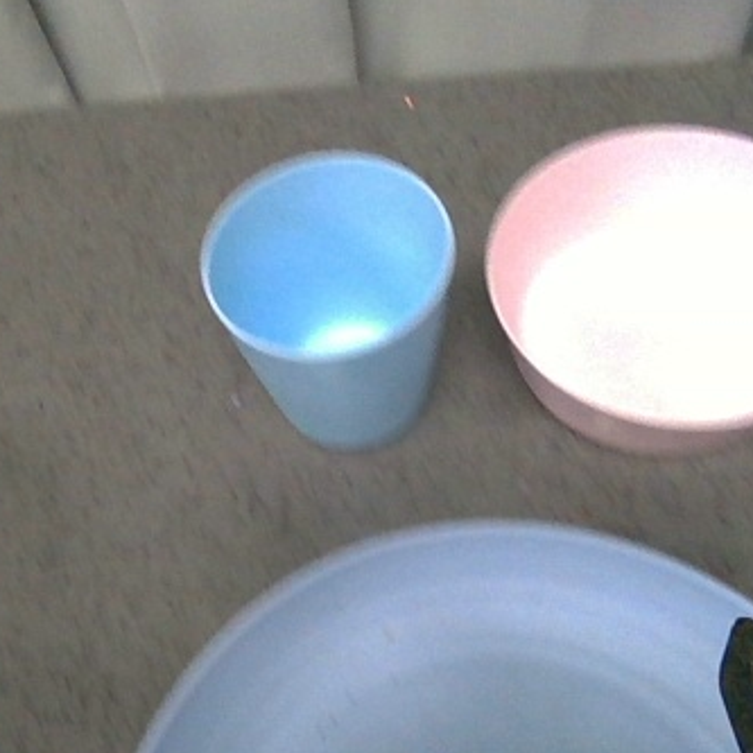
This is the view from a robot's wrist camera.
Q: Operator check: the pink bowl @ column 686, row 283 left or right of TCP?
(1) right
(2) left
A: (1)
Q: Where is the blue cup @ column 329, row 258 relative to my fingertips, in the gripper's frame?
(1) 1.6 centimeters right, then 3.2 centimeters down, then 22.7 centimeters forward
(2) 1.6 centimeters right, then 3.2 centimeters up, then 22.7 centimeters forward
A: (1)
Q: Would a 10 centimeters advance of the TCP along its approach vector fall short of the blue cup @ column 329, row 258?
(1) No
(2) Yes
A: (2)
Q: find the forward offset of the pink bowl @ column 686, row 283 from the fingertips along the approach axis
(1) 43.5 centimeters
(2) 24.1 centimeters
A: (2)
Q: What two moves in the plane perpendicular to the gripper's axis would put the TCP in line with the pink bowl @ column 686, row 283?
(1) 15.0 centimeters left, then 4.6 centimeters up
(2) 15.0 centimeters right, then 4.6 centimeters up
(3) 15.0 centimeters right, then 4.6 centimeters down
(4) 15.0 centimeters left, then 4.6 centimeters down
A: (3)
